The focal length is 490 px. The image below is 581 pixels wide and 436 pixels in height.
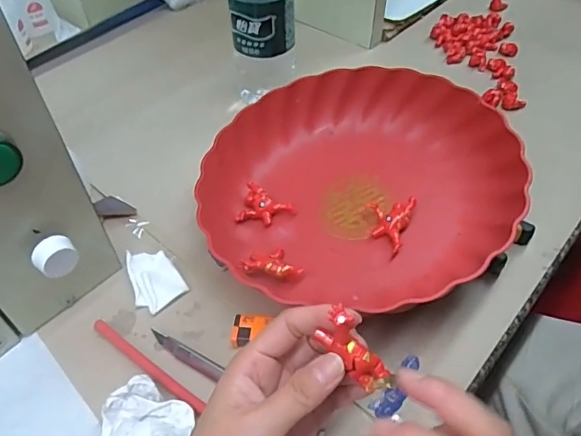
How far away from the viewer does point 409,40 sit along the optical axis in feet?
2.02

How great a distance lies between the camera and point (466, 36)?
0.59 m

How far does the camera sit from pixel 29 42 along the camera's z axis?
61.4 cm

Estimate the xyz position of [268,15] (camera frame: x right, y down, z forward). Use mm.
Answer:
(-20, -184, 444)

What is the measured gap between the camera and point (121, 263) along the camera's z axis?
0.39 metres

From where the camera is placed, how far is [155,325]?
356 mm

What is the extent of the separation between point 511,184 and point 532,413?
0.813 ft

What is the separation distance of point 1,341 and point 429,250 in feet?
1.02

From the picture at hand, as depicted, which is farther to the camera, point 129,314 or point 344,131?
point 344,131

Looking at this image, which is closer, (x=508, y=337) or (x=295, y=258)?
(x=508, y=337)

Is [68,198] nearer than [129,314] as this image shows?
Yes

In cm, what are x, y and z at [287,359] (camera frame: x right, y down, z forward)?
(-0.2, 7.9, 27.4)

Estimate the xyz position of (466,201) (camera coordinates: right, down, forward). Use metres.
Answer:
(0.138, -0.013, 0.385)

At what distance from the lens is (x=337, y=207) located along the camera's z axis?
1.355ft

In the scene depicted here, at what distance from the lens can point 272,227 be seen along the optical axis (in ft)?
1.35

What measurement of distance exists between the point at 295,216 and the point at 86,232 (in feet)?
0.54

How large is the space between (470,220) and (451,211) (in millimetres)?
16

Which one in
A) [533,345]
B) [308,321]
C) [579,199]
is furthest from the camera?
[533,345]

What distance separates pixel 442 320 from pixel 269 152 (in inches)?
8.25

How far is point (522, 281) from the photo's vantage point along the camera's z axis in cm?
37.2

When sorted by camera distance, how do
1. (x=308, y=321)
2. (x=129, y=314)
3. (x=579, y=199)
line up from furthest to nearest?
(x=579, y=199) > (x=129, y=314) > (x=308, y=321)

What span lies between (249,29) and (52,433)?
36.4 centimetres

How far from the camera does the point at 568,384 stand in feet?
1.50
